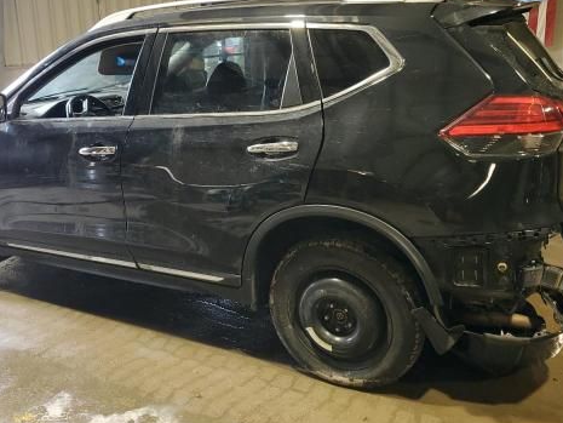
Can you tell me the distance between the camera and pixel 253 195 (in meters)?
2.69

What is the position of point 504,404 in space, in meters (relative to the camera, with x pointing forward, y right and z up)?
(2.72, 1.01, -0.87)

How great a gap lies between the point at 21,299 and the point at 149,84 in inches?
75.1

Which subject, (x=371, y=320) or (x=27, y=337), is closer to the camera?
(x=371, y=320)

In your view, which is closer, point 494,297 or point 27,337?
point 494,297

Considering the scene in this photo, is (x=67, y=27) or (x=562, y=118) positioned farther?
(x=67, y=27)

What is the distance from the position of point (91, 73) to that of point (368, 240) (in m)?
2.85

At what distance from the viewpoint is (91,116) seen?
323 cm

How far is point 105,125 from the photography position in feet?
10.1

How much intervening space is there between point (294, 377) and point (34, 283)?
7.51ft

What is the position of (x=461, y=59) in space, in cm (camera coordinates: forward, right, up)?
(233, 72, 61)

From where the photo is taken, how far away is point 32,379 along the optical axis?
9.72ft

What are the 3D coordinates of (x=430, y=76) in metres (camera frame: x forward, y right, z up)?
(2.36, 0.61, 0.55)

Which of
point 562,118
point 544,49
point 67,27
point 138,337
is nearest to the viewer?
point 562,118

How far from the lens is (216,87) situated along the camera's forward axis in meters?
2.87

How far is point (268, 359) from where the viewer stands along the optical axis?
3133mm

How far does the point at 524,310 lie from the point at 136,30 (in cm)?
241

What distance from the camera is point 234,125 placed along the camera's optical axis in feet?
8.94

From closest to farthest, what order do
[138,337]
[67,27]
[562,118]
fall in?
1. [562,118]
2. [138,337]
3. [67,27]

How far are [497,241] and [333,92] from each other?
0.91 meters

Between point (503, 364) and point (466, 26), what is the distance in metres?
1.45

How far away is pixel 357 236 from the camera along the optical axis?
2.62 m

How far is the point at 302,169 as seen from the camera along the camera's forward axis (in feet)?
8.36
